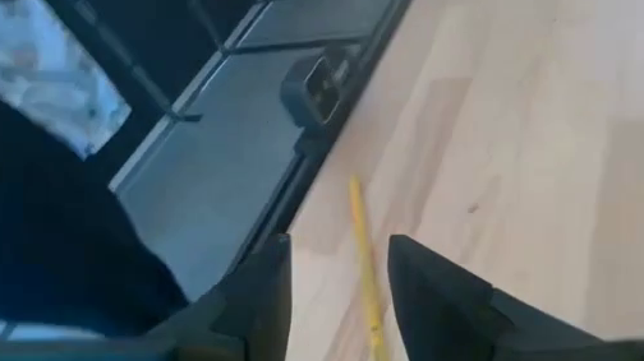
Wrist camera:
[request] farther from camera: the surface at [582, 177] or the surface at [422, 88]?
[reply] the surface at [422, 88]
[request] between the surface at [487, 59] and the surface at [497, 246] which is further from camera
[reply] the surface at [487, 59]
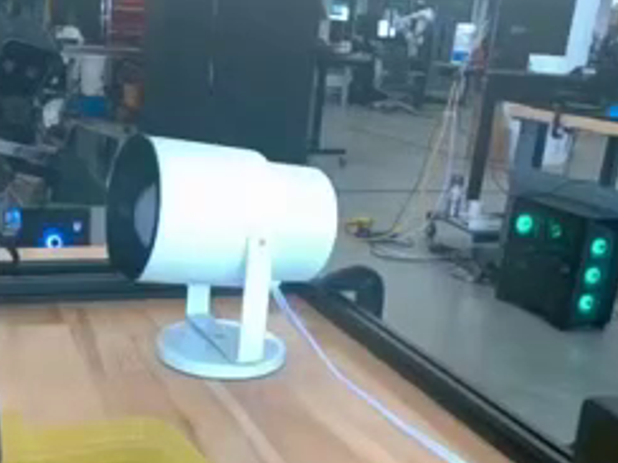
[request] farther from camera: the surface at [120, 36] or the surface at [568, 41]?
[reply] the surface at [120, 36]
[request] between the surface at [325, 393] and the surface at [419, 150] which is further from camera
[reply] the surface at [419, 150]
